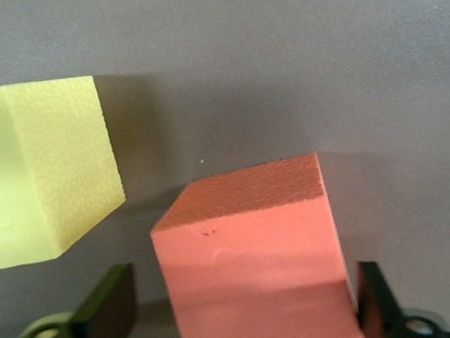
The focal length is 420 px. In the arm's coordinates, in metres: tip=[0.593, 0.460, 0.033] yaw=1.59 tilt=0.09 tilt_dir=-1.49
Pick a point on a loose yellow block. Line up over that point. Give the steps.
Loose yellow block: at (9, 178)
Going straight down, the gripper lands at: (245, 273)
Gap right in the picture ≈ -0.073 m
Gap up in the picture ≈ 0.044 m
Picture right, in the arm's axes = (cos(yaw), sin(yaw)) = (cos(1.59), sin(1.59)) = (-0.019, 1.000)
Picture up, in the arm's axes = (-sin(yaw), cos(yaw)) = (-1.000, -0.019)
Move = gap right · picture right + gap up · picture up = -0.073 · (-0.019, 1.000) + 0.044 · (-1.000, -0.019) = (-0.043, -0.074) m
Goal = tip + move = (0.593, 0.460) + (-0.043, -0.074) = (0.550, 0.386) m
Distance to move = √((-0.043)² + (-0.074)²) = 0.086 m
Lined up before moving (within 0.02 m)? 0.086 ≥ 0.02, so no
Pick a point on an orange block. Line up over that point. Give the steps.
Orange block: at (249, 271)
Going straight down, the gripper lands at: (245, 273)
Gap right in the picture ≈ 0.004 m
Gap up in the picture ≈ 0.013 m
Picture right, in the arm's axes = (cos(yaw), sin(yaw)) = (cos(1.59), sin(1.59)) = (-0.019, 1.000)
Picture up, in the arm's axes = (-sin(yaw), cos(yaw)) = (-1.000, -0.019)
Move = gap right · picture right + gap up · picture up = 0.004 · (-0.019, 1.000) + 0.013 · (-1.000, -0.019) = (-0.013, 0.004) m
Goal = tip + move = (0.593, 0.460) + (-0.013, 0.004) = (0.580, 0.464) m
Distance to move = √((-0.013)² + 0.004²) = 0.014 m
Lined up before moving (within 0.02 m)? 0.014 < 0.02, so yes
